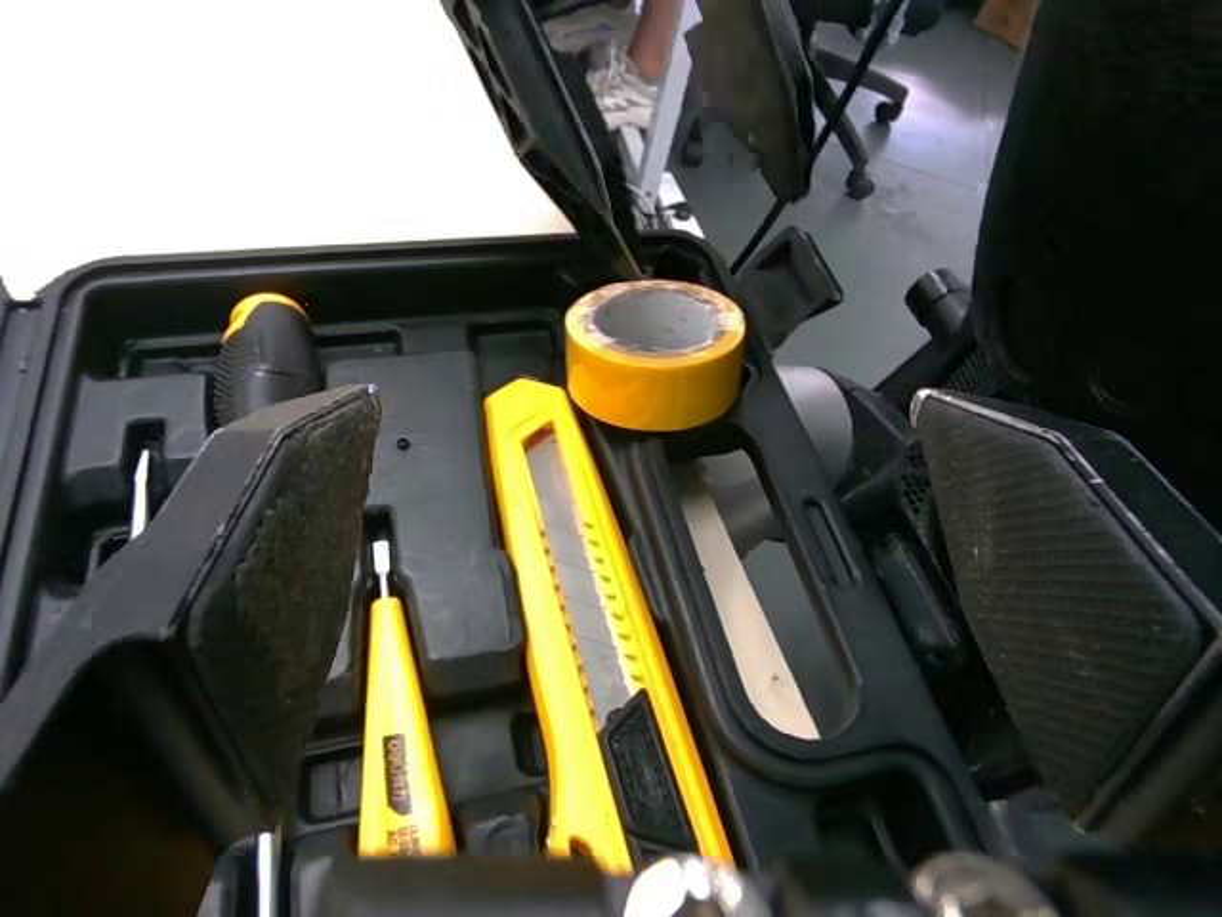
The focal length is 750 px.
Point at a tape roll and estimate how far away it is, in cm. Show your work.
Location: (655, 344)
Opposite edges: (568, 356), (741, 356)
Span in the image = 741 - 568 = 173 px
Physical span: about 4.8 cm
Distance from the camera = focal length * physical span / span in the image = 750 * 4.8 / 173 = 20.8 cm
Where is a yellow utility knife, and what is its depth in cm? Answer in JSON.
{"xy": [631, 784], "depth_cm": 15.3}
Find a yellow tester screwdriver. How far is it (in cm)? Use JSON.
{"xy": [405, 816], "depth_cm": 14.3}
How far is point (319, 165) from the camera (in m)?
0.32
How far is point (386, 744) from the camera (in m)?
0.15
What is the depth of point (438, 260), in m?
0.24
